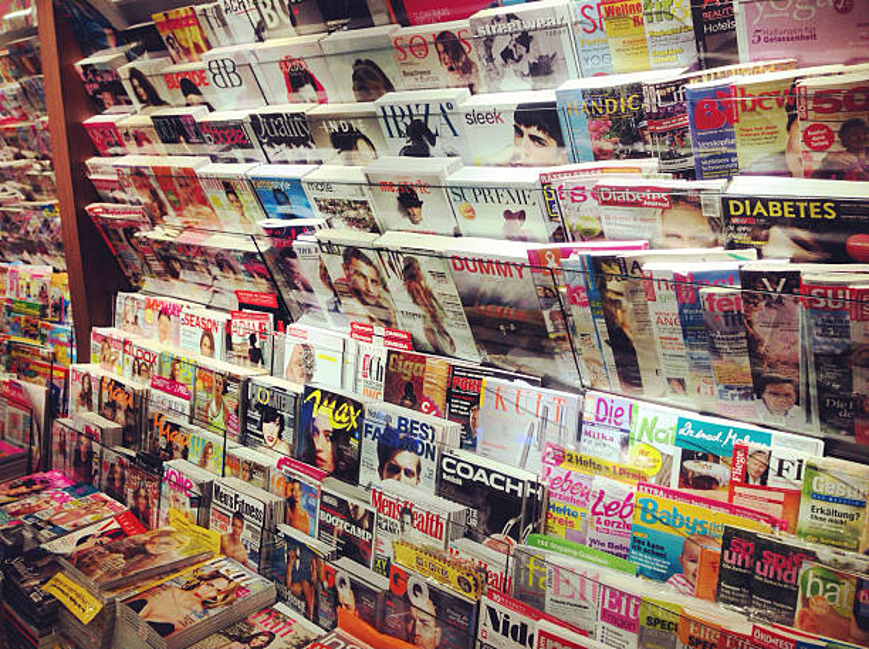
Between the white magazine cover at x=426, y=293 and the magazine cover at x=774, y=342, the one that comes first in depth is the magazine cover.
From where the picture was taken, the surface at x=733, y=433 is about 1.9 metres away.
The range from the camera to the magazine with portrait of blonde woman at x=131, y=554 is 2.3 metres.
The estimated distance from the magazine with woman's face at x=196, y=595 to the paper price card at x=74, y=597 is 0.2 metres.
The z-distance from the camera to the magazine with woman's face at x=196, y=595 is 2.2 metres.
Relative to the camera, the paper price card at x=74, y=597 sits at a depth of 2.2 metres.
